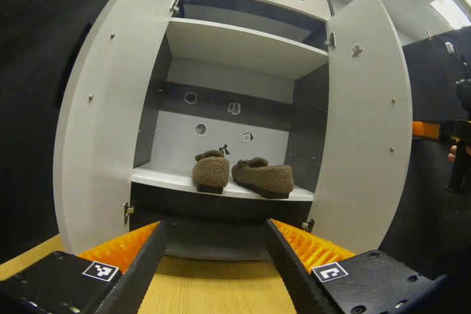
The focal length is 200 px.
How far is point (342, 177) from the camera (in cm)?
40.1
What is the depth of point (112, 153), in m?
0.30
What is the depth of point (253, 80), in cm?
76.2
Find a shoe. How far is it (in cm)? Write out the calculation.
Pixel: (209, 172)
Opposite edges: (192, 170), (228, 172)
Size in the image = √((228 − 192)² + (172 − 170)²) = 36 px
Real size ≈ 7.6 cm
Distance from the camera = focal length × real size / size in the image = 200 × 7.6 / 36 = 42.2 cm
